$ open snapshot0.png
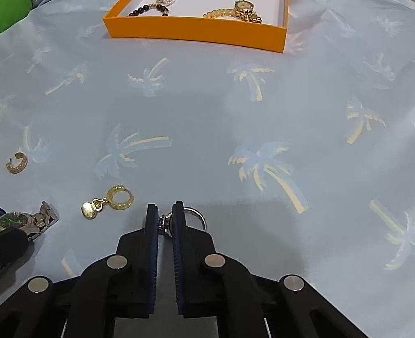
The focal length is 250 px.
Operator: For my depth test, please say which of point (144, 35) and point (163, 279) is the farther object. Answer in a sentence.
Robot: From the camera's viewpoint, the farther of point (144, 35) and point (163, 279) is point (144, 35).
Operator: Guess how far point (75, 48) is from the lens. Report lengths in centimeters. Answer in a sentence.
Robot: The estimated depth of point (75, 48) from the camera is 25.3 cm.
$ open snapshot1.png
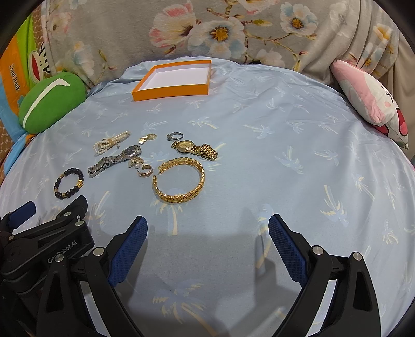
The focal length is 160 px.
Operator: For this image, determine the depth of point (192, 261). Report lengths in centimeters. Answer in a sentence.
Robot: In this image, the depth of point (192, 261) is roughly 11.5 cm.
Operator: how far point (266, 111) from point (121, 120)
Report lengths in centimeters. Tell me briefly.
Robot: The distance from point (266, 111) to point (121, 120) is 30.6 cm.
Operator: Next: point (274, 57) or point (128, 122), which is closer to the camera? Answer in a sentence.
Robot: Comparing how far point (274, 57) and point (128, 122) are from the camera, the nearer is point (128, 122).
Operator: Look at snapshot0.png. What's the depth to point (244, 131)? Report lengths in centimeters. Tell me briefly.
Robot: The camera sees point (244, 131) at a depth of 16.8 cm.
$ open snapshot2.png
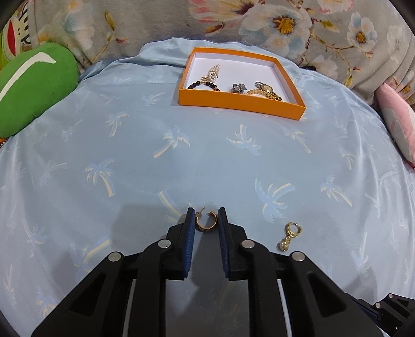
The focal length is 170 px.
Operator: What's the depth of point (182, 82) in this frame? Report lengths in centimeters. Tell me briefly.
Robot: Looking through the camera, point (182, 82) is about 23.4 cm away.
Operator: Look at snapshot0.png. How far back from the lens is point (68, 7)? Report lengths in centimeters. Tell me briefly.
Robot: The depth of point (68, 7) is 34.0 cm.
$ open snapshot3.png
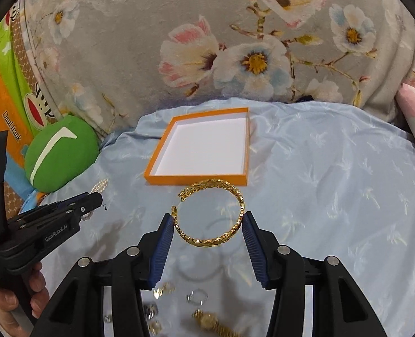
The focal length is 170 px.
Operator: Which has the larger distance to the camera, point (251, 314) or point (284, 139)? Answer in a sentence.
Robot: Of the two, point (251, 314) and point (284, 139), the farther is point (284, 139).
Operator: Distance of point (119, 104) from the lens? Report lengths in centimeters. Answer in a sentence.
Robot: As far as I can tell, point (119, 104) is 50.2 cm from the camera.
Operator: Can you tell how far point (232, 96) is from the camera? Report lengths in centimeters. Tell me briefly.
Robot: The depth of point (232, 96) is 47.2 cm.
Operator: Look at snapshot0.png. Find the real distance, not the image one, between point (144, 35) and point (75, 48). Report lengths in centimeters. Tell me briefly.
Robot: The straight-line distance between point (144, 35) and point (75, 48) is 9.1 cm.
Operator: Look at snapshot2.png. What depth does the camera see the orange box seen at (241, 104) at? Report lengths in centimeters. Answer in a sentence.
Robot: Seen from the camera, the orange box seen at (241, 104) lies at a depth of 23.3 cm.
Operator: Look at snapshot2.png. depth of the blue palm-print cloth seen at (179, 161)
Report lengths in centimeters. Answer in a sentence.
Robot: Looking through the camera, the blue palm-print cloth seen at (179, 161) is about 16.6 cm away.
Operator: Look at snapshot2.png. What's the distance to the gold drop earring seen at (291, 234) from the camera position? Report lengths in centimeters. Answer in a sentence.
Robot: The camera is separated from the gold drop earring seen at (291, 234) by 11.9 cm.
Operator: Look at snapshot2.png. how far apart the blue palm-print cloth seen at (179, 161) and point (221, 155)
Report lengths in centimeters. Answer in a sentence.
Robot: The estimated distance from point (221, 155) to the blue palm-print cloth seen at (179, 161) is 4.5 cm.
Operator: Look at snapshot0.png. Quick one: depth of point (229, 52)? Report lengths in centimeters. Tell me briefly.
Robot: The camera depth at point (229, 52) is 22.7 cm.
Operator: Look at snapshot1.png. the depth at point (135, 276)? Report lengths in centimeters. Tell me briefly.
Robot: The distance from the camera to point (135, 276) is 10.3 cm.
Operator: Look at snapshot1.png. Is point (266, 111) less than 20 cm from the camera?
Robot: no
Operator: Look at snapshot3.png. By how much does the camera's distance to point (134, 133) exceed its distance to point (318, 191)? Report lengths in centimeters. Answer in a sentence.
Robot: From the camera, point (134, 133) is more distant than point (318, 191) by 26.7 cm.
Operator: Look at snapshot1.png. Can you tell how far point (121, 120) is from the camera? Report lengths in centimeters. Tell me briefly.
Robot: Measured from the camera, point (121, 120) is 29.7 cm away.
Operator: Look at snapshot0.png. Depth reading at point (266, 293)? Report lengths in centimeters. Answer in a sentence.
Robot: From where the picture was taken, point (266, 293) is about 7.4 cm away.
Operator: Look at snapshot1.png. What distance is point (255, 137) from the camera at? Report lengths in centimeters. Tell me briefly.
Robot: The range from the camera to point (255, 137) is 22.8 cm.
